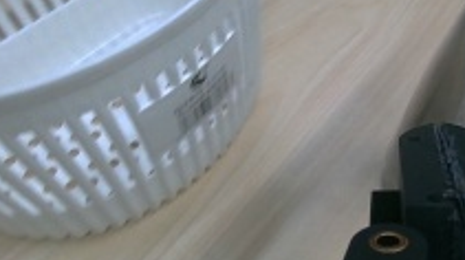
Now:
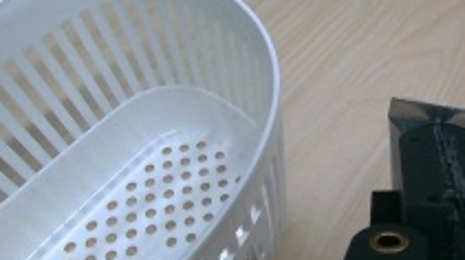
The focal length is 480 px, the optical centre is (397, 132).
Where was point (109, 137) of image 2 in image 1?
[101, 5]
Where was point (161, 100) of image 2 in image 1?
out of view
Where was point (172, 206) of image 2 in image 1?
hidden
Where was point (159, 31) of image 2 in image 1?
out of view
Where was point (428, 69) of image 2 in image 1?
out of view
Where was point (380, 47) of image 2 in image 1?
out of view
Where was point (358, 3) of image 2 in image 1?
out of view
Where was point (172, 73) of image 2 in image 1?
out of view
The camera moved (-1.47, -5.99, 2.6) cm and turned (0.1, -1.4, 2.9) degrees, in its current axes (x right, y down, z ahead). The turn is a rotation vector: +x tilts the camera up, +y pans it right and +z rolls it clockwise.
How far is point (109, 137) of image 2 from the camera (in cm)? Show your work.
Same point in image 1: (101, 5)
Lens distortion: small
Corrected for the turn = (101, 5) rotated by (-0.1, 1.4, -2.9) degrees = (111, 22)
Shift in y = 22 - 137 = -115 px
Pixels from centre = 22 - 132 = -110 px
Depth = (focal length · move down - pixels from centre · move ahead) / shift = (480 · (-5.99) - (-110) · 2.6) / (-115) = (-2875.2 - (-286)) / (-115) = -2589.2 / (-115) = 22.5 cm
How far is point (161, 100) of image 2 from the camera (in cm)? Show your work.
Same point in image 1: out of view, so can't triangulate
Depth by eye ≈ 23.4 cm
